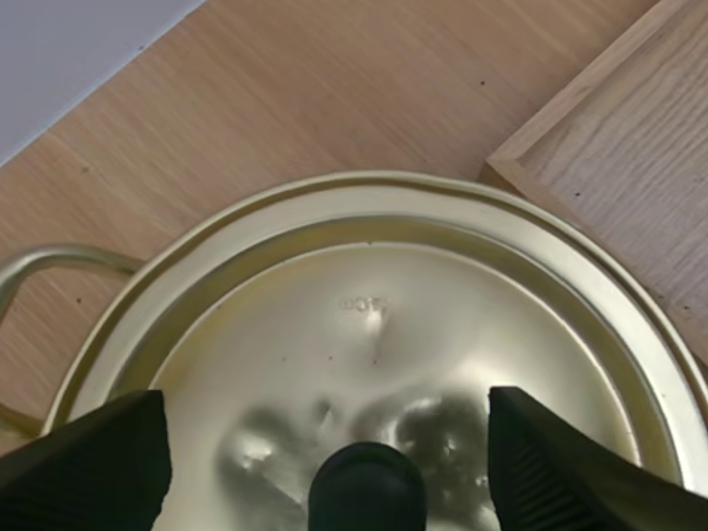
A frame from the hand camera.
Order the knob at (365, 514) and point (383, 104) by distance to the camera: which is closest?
the knob at (365, 514)

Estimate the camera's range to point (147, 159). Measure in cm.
~24.3 cm

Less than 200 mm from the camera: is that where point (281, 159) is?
no

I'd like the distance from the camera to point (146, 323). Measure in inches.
~5.9 in

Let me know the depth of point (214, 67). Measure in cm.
~25.0 cm

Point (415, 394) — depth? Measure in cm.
~14.0 cm

